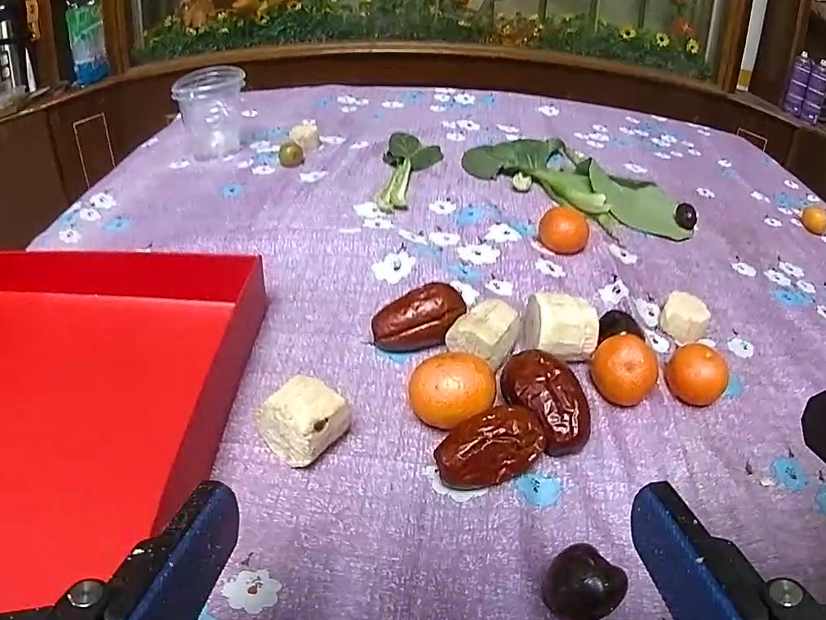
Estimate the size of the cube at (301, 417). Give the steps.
Physical size ≈ 3.0 cm
Edges: (276, 391), (328, 447)
Size in the image = √((328 − 276)² + (447 − 391)²) = 76 px
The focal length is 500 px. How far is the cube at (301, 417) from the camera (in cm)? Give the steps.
Distance = focal length × physical size / size in the image = 500 × 3.0 / 76 = 19.7 cm
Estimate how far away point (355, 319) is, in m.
0.272
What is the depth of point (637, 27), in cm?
116.5
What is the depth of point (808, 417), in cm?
11.9
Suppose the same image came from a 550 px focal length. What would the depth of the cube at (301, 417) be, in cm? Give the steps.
Distance = focal length × physical size / size in the image = 550 × 3.0 / 76 = 21.7 cm
